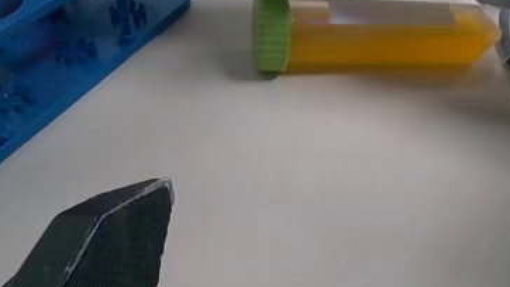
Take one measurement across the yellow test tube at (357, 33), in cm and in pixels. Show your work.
Actual size ≈ 10.9 cm
Edges: (252, 33), (498, 33)
Size in pixels = 498 - 252 = 246 px
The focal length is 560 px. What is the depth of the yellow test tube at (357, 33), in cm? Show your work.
Distance from the camera = focal length · actual size / size in pixels = 560 · 10.9 / 246 = 24.8 cm
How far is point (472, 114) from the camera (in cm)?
24.0
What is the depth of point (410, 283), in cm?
17.5
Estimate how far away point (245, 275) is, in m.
0.17
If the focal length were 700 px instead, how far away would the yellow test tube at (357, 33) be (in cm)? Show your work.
Distance from the camera = focal length · actual size / size in pixels = 700 · 10.9 / 246 = 31.0 cm
